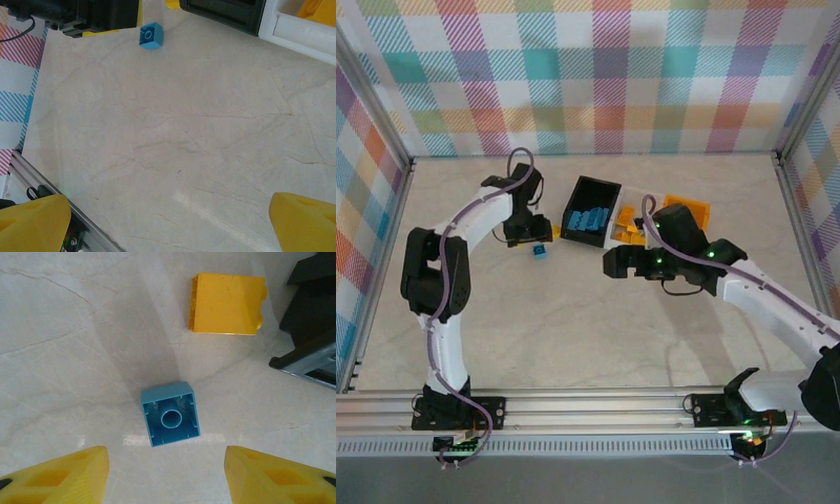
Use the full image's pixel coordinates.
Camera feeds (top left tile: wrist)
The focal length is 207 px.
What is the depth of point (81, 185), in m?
0.426
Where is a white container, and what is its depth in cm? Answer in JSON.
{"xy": [298, 31], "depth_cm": 18.4}
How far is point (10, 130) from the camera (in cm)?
62.1
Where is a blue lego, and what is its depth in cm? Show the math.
Location: (151, 37)
Endpoints: (140, 36), (163, 36)
Span in pixels = 163 - 140 = 23 px
Physical span ~ 3.7 cm
Distance = focal length * physical span / span in pixels = 207 * 3.7 / 23 = 33.3 cm
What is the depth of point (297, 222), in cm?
7.5
